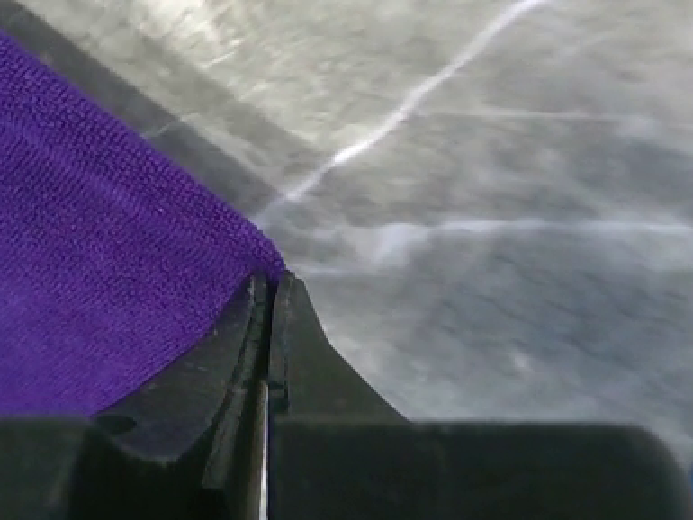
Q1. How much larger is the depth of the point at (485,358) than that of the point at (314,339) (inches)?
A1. 3.8 inches.

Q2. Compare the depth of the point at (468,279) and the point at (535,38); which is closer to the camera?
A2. The point at (535,38).

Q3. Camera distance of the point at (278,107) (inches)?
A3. 6.4 inches.

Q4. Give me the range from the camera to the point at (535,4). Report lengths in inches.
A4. 6.3 inches.

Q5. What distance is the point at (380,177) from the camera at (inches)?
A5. 6.9 inches.

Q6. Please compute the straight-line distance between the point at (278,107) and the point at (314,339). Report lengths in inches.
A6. 2.9 inches.

